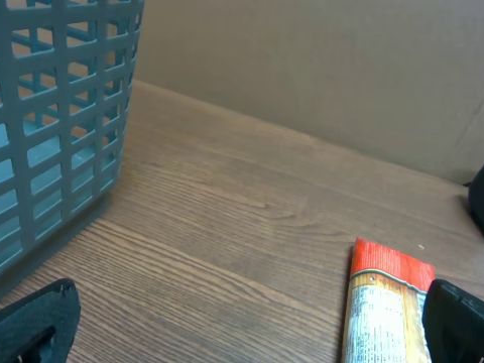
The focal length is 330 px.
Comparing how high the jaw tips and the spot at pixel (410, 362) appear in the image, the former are higher.
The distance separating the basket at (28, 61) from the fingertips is 6.7 inches.
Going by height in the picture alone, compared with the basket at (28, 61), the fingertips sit lower.
